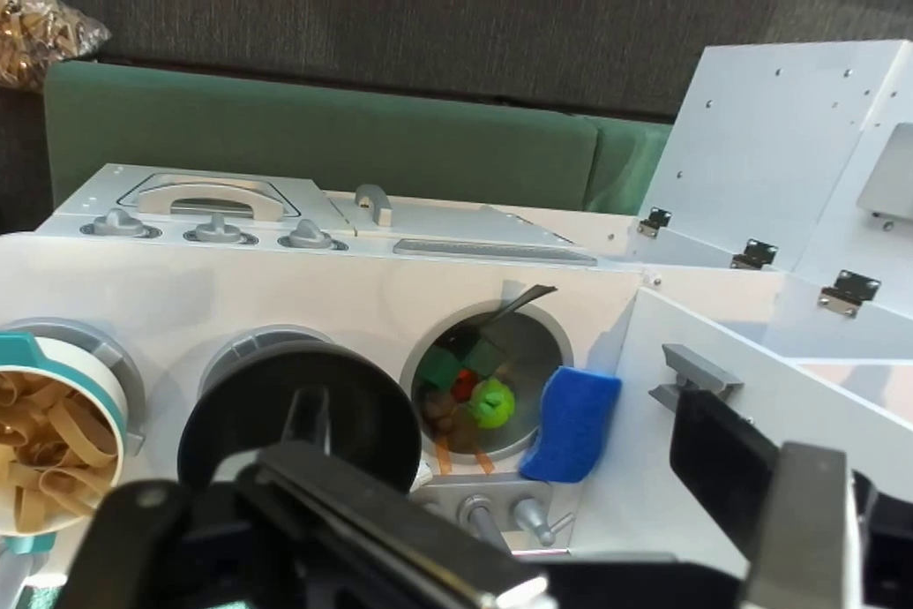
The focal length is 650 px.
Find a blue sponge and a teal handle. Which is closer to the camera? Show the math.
Blue sponge: at (580, 394), depth ≈ 57.4 cm
Teal handle: at (9, 347), depth ≈ 38.3 cm
Compare the depths: 38.3 < 57.4
Answer: teal handle
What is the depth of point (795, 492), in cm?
10.4
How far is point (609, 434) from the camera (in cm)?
59.7
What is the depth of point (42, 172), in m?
1.195
